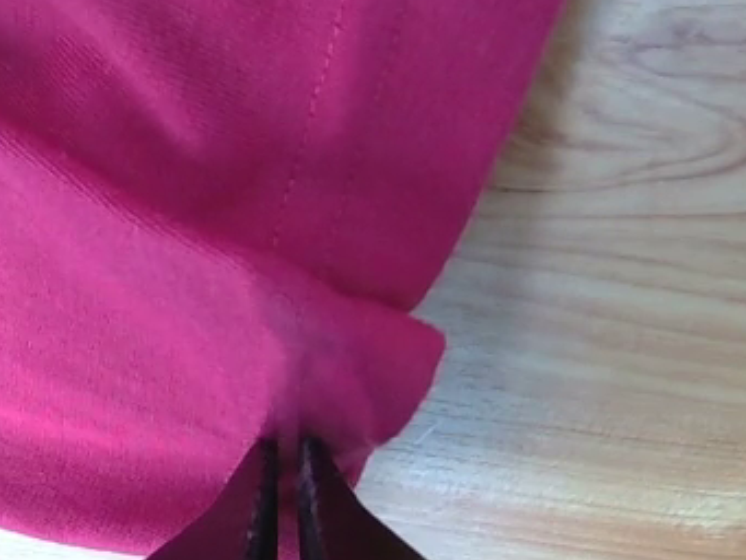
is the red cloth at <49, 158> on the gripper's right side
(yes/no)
no
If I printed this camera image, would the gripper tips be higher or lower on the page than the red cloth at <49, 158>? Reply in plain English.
The gripper tips are lower in the camera image.
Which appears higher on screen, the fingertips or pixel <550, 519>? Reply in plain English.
The fingertips are higher in the picture.
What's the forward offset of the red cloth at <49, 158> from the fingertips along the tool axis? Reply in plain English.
About 10 mm, forward only.
